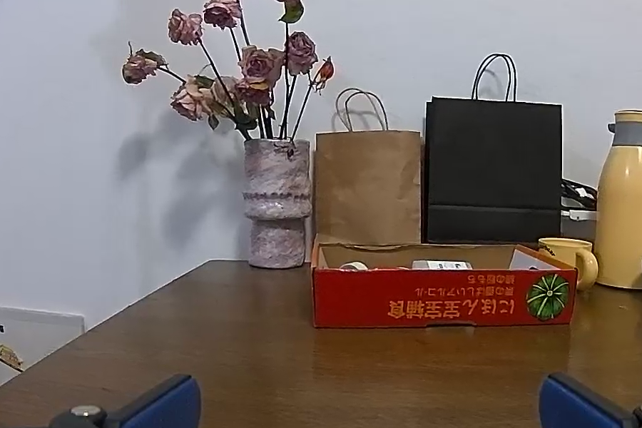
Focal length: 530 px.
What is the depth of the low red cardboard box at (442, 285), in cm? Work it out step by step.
Physical size ≈ 32.3 cm
Edge pixels: (312, 285), (575, 287)
Size in pixels = sqrt((575 - 312)^2 + (287 - 285)^2) = 263 px
Depth = focal length * physical size / size in pixels = 530 * 32.3 / 263 = 65.1 cm
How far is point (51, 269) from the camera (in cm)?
111.6
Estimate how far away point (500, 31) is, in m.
1.027
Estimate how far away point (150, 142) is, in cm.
107.3
